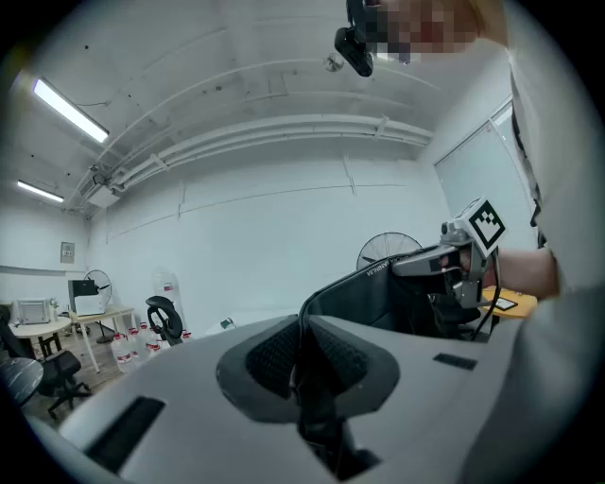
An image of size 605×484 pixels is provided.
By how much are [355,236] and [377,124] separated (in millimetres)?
1466

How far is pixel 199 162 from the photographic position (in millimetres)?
1933

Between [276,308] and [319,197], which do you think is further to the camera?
[319,197]

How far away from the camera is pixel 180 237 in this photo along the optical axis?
5.734ft

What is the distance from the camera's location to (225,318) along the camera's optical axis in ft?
5.249

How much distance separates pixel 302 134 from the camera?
1.525m

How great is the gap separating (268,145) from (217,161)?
865mm

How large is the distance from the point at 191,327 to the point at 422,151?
4868 mm

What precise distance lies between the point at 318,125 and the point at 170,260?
277.5 centimetres

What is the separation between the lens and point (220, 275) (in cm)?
167.3

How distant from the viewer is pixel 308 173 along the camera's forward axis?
1858 mm

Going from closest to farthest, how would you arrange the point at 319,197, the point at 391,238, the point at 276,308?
the point at 391,238
the point at 276,308
the point at 319,197

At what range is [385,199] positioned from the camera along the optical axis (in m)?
1.803

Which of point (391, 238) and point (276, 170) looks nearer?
point (391, 238)

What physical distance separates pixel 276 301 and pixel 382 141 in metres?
2.985

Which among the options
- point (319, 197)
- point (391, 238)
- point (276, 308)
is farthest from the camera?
point (319, 197)

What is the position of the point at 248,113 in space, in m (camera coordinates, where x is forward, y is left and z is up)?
(1.369, 0.689, 1.626)

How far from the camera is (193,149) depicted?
55.49 inches

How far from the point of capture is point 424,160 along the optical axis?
1.923m

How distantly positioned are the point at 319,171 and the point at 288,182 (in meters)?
0.468

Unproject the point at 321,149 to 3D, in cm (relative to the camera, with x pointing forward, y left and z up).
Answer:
(192.0, -28.4, 140.4)

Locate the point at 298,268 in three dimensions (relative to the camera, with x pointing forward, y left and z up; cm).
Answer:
(168.1, 5.7, -31.0)

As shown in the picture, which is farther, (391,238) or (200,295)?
(200,295)
